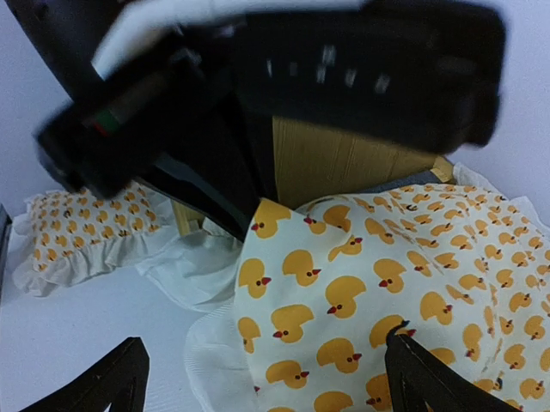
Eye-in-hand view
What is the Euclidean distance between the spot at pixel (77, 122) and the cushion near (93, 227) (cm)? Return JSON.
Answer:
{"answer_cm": 32.5}
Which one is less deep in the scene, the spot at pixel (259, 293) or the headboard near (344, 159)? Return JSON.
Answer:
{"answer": "spot at pixel (259, 293)"}
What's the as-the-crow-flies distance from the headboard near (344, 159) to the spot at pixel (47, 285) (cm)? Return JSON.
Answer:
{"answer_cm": 40.0}
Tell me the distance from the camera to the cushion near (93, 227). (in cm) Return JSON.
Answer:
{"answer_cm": 33.1}
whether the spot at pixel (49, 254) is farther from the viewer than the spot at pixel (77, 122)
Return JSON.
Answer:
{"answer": true}
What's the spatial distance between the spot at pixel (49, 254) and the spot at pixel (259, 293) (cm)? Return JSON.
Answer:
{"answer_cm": 34.1}
